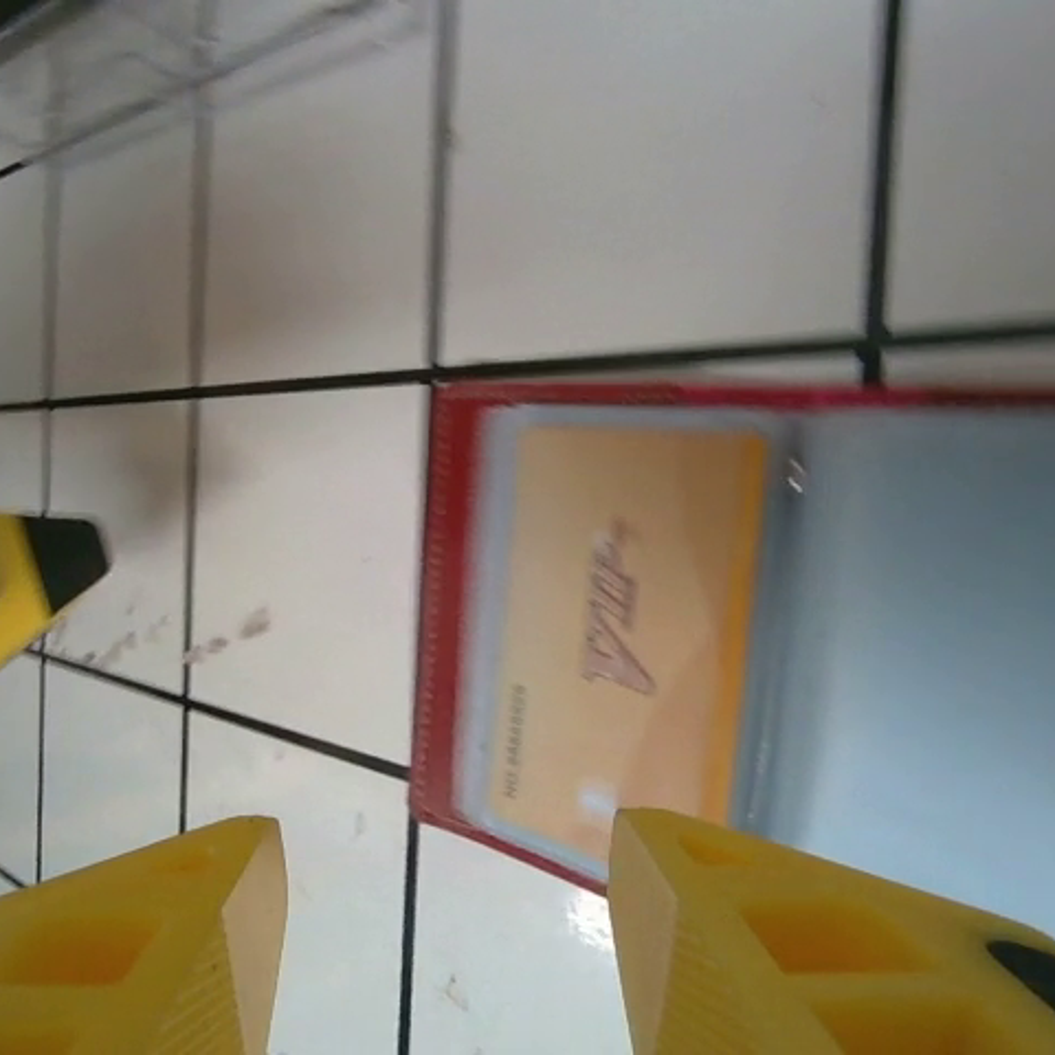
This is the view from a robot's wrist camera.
1. How long do you think the tan-orange credit card is, in inches? A rough figure will do.
3
2. Tell me the distance from the camera to the tan-orange credit card. Report lengths in inches. A rough figure will do.
7
